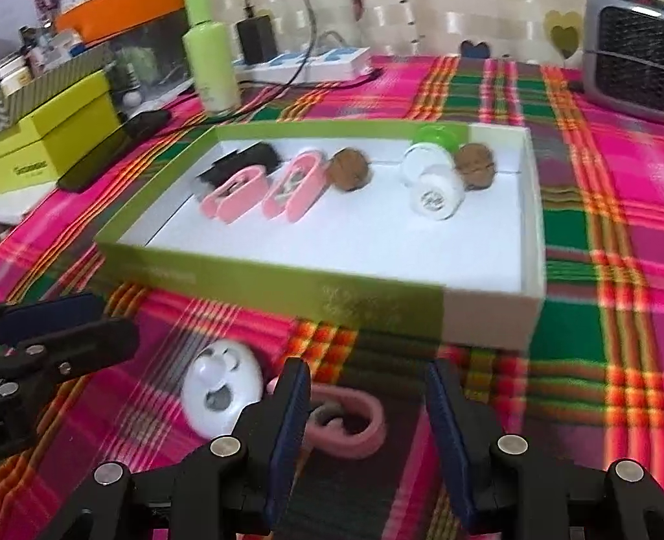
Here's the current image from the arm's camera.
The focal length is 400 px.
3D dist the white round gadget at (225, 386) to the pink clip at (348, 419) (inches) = 1.9
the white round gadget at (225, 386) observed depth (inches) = 5.7
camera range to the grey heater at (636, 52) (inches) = 10.0
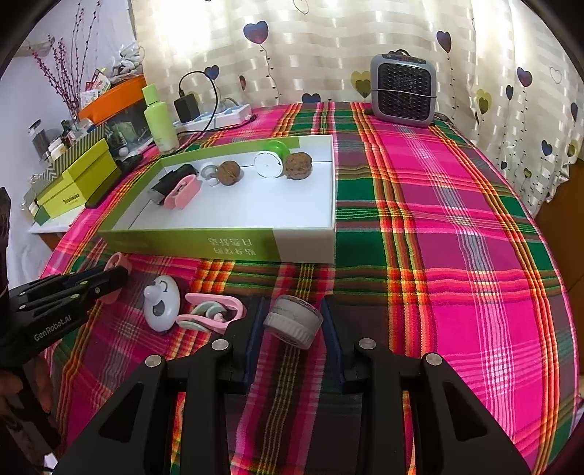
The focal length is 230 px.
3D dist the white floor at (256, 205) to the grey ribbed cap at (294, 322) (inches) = 5.4
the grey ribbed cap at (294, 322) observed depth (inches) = 4.0
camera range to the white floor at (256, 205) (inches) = 8.4
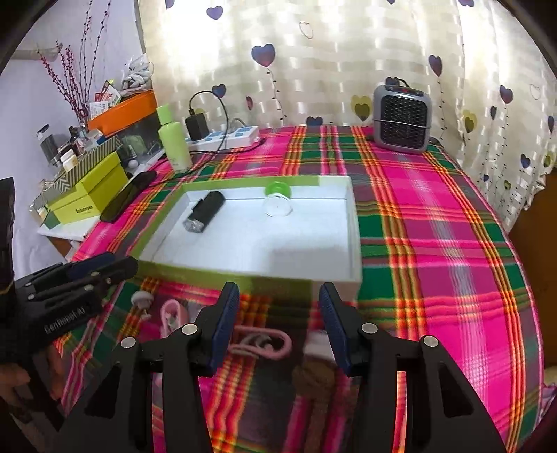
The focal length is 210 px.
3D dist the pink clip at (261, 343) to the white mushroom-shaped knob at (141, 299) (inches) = 5.2
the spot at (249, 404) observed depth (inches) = 4.8
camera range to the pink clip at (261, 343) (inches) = 5.8
